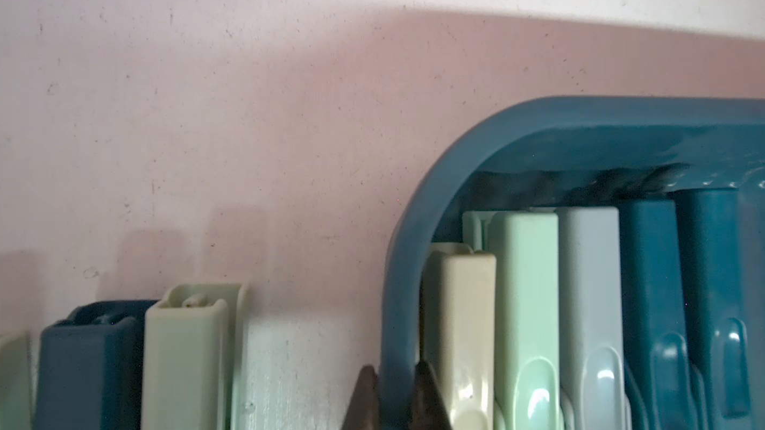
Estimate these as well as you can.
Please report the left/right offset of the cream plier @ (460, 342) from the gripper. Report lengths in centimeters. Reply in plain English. The arm's lateral step to align the jaws with the cream plier @ (460, 342) is 2.5 centimeters to the right.
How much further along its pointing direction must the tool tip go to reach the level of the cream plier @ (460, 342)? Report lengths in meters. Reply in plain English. For the fingertips to be even with the cream plier @ (460, 342), the arm must advance 0.021 meters.
